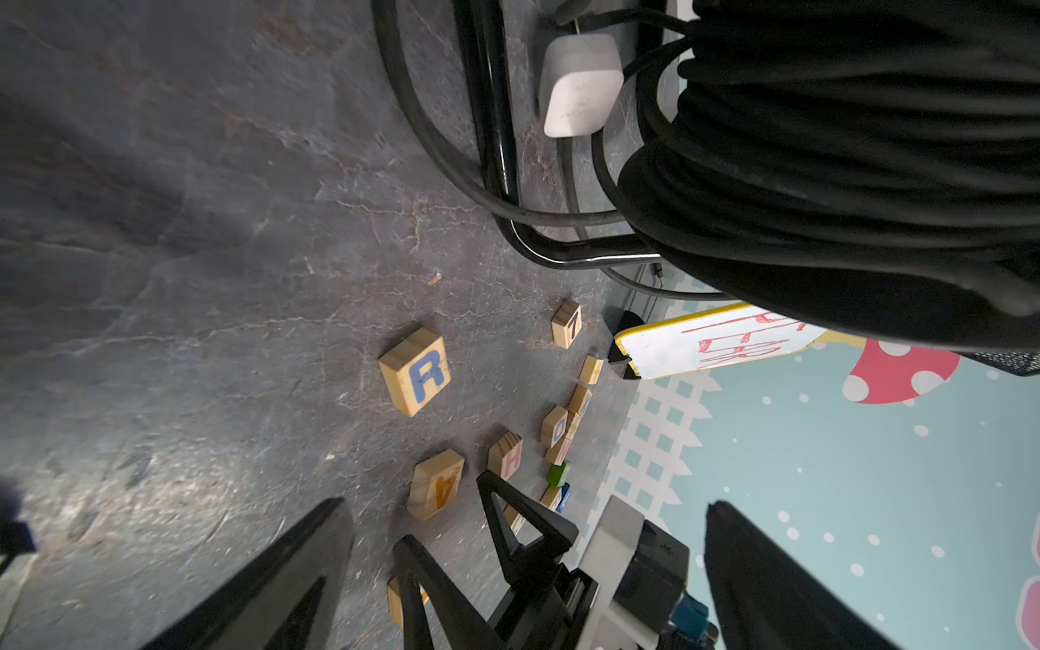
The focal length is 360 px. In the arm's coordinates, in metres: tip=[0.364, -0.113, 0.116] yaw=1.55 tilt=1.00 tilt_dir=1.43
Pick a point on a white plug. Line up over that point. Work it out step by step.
White plug: pixel (583, 79)
Where the gripper would land: (305, 374)
Error right in the picture ≈ 0.142 m
Error up in the picture ≈ 0.090 m
Picture right, in the arm's axes = (cos(yaw), sin(yaw)) = (cos(1.55), sin(1.55)) = (0.021, 1.000)
Picture up, in the arm's axes = (-sin(yaw), cos(yaw)) = (-1.000, 0.021)
Move = error right × picture right + error up × picture up = 0.142 × (0.021, 1.000) + 0.090 × (-1.000, 0.021) = (-0.087, 0.144) m
Goal = tip + move = (0.364, -0.113) + (-0.087, 0.144) = (0.277, 0.031) m
Length of the move = √((-0.087)² + 0.144²) = 0.168 m
Lined up before moving (within 0.02 m)? 0.168 ≥ 0.02, so no
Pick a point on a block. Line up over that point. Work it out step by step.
Block: pixel (413, 366)
Where the gripper would land: (305, 374)
Error right in the picture ≈ 0.037 m
Error up in the picture ≈ -0.016 m, after correcting for the viewing angle (in raw pixels, the point is above the landing spot)
Picture right, in the arm's axes = (cos(yaw), sin(yaw)) = (cos(1.55), sin(1.55)) = (0.021, 1.000)
Picture up, in the arm's axes = (-sin(yaw), cos(yaw)) = (-1.000, 0.021)
Move = error right × picture right + error up × picture up = 0.037 × (0.021, 1.000) + (-0.016) × (-1.000, 0.021) = (0.017, 0.037) m
Goal = tip + move = (0.364, -0.113) + (0.017, 0.037) = (0.381, -0.076) m
Length of the move = √(0.017² + 0.037²) = 0.041 m
Lined up before moving (within 0.02 m)? 0.041 ≥ 0.02, so no
